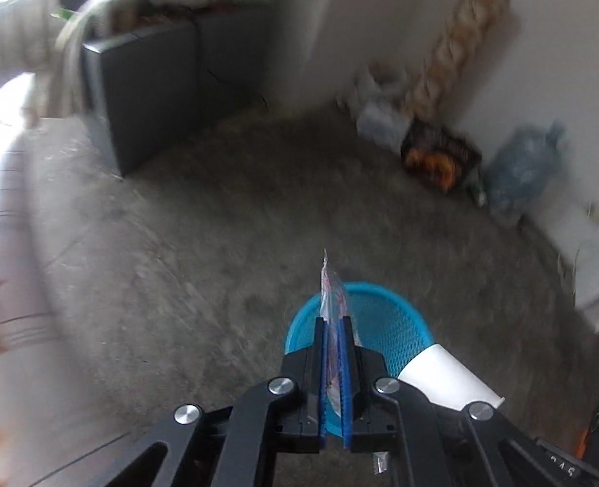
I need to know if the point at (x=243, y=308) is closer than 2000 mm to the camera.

yes

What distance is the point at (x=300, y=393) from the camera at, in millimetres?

76 mm

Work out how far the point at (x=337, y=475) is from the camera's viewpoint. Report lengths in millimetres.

497 mm

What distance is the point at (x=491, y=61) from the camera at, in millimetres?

902 mm

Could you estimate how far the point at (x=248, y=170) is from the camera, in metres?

0.884 m

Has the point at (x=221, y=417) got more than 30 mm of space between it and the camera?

yes

